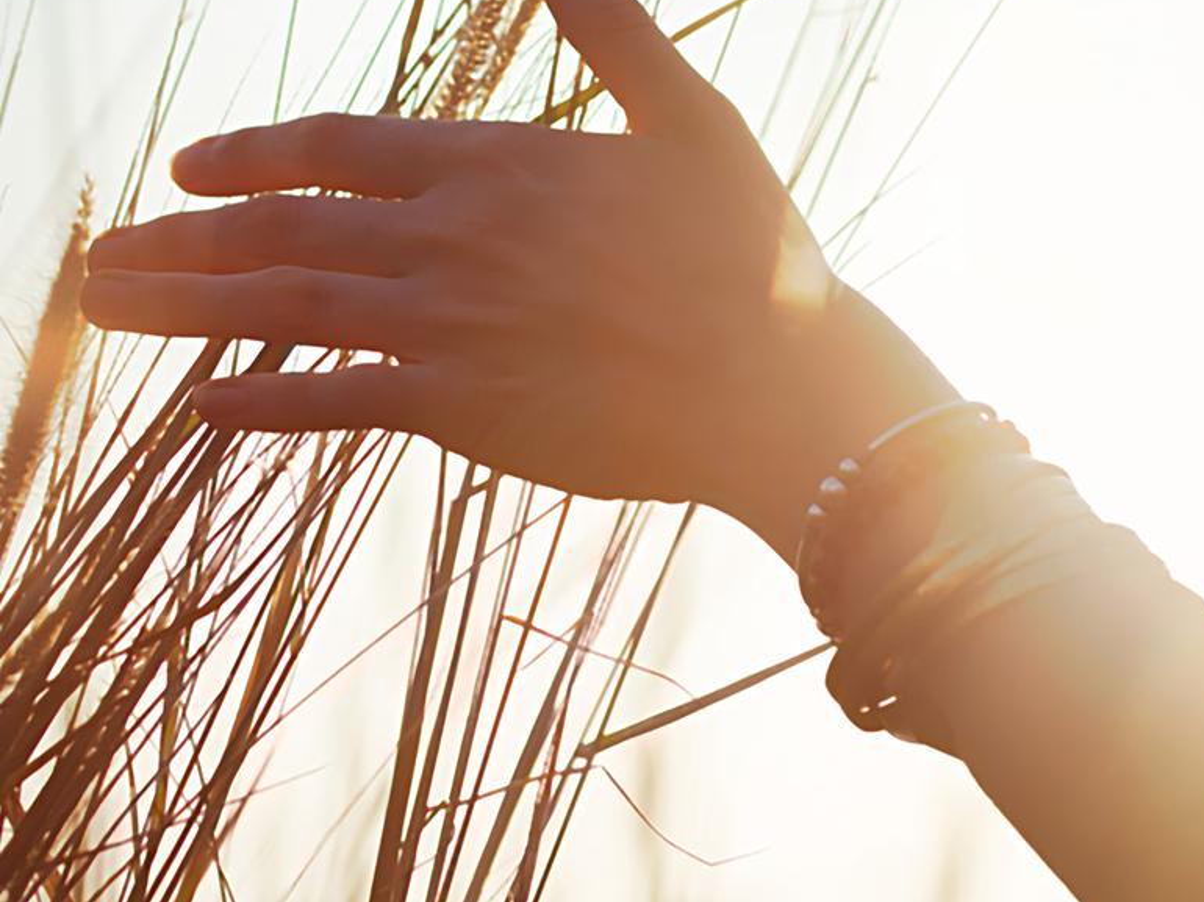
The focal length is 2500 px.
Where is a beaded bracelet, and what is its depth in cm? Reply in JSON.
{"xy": [959, 590], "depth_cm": 48.6}
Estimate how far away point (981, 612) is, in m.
0.48
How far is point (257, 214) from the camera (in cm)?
50.1
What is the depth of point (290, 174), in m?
0.50
